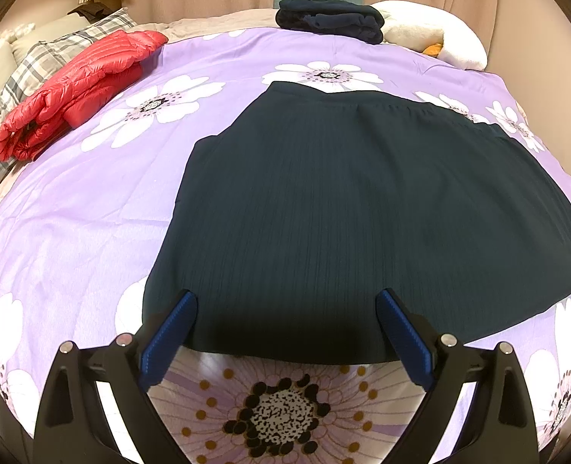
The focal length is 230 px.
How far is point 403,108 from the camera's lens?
0.801 feet

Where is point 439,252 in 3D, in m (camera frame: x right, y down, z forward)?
(0.105, 0.015, 0.135)

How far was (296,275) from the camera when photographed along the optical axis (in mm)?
128

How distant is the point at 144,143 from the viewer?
0.798 feet

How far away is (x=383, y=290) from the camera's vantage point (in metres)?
0.117

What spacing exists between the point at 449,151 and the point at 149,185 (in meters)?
0.309

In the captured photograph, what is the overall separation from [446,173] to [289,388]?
21.3cm

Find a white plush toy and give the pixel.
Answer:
(437,41)

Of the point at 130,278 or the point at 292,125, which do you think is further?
the point at 292,125

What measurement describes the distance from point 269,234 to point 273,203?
0.079 feet

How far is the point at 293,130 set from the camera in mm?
200

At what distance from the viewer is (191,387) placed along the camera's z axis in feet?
0.325

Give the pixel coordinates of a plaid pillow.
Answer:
(26, 80)

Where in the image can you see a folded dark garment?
(331, 19)

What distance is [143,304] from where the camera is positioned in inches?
4.57

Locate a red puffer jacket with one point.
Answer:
[75, 95]

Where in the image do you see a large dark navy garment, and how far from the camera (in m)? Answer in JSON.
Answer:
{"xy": [353, 213], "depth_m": 0.149}

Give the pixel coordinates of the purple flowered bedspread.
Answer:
[75, 221]

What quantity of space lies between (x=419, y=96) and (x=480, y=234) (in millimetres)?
369

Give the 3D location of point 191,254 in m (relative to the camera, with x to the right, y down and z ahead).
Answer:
(-0.057, 0.014, 0.134)

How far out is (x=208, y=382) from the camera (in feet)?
0.335

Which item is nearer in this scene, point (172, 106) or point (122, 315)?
point (122, 315)

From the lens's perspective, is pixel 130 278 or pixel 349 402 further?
pixel 130 278
